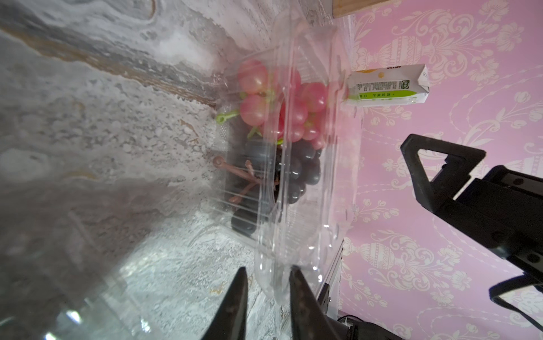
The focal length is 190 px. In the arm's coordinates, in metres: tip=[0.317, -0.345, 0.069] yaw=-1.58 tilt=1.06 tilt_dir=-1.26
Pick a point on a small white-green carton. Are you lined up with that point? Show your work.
Small white-green carton: pixel (398, 85)
Where the gripper would land if lowered straight down: (196, 242)
Error right in the picture ≈ 0.289 m
Error up in the picture ≈ 0.125 m
Picture right, in the arm's axes = (cos(yaw), sin(yaw)) = (cos(-1.58), sin(-1.58)) = (-0.009, -1.000)
Picture up, in the arm's axes = (-sin(yaw), cos(yaw)) = (1.000, -0.009)
Move = error right × picture right + error up × picture up = 0.289 × (-0.009, -1.000) + 0.125 × (1.000, -0.009) = (0.122, -0.290) m
Goal = tip + move = (0.317, -0.345) + (0.122, -0.290) = (0.439, -0.635) m
Length of the move = √(0.122² + (-0.290)²) = 0.315 m
Lined up (within 0.02 m)? 0.315 ≥ 0.02, so no
